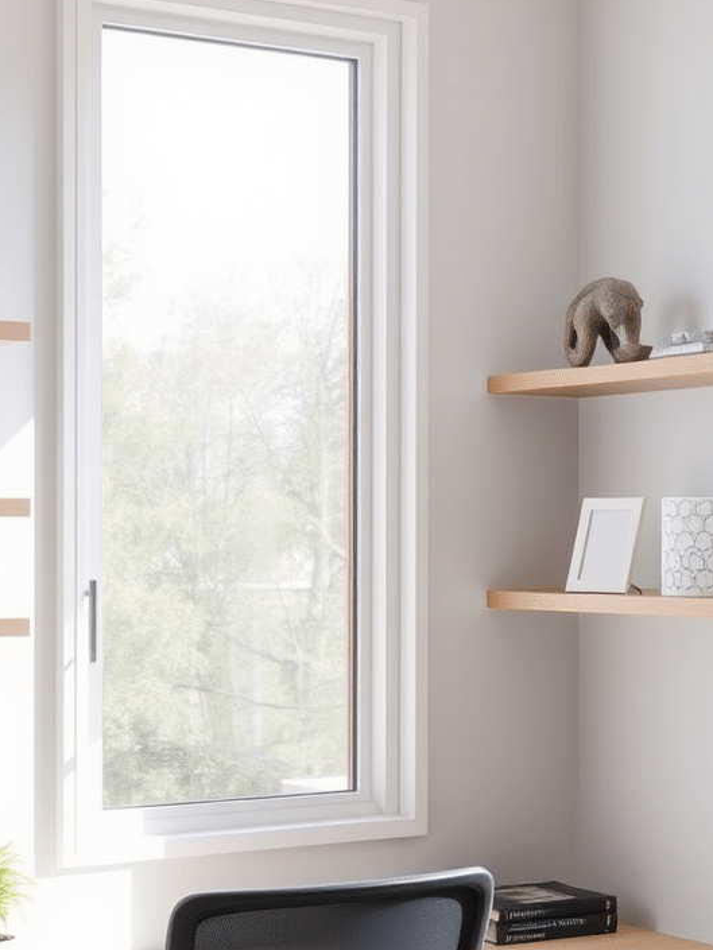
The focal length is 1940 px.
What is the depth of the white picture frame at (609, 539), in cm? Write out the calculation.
Endpoints: (614, 497), (597, 592)
Actual span ~ 17.6 cm
Apparent span = sqrt((614 - 597)**2 + (592 - 497)**2) = 97 px
Depth = focal length * actual span / apparent span = 1940 * 17.6 / 97 = 352.0 cm
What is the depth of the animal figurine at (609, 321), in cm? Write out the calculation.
Endpoints: (616, 278), (616, 363)
Actual span ~ 15.3 cm
Apparent span = 363 - 278 = 85 px
Depth = focal length * actual span / apparent span = 1940 * 15.3 / 85 = 349.2 cm
